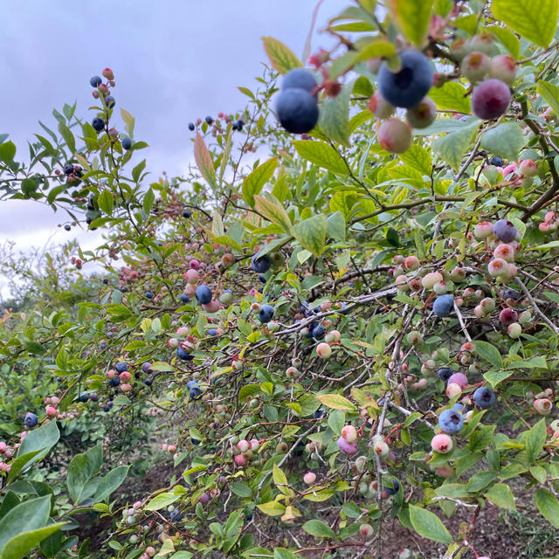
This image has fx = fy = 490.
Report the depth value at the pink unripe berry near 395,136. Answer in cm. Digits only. 14.2
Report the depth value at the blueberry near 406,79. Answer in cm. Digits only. 11.4
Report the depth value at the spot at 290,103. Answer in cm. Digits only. 12.2
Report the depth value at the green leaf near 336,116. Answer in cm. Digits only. 12.8
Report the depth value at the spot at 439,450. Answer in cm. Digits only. 19.1
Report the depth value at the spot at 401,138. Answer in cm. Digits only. 14.2
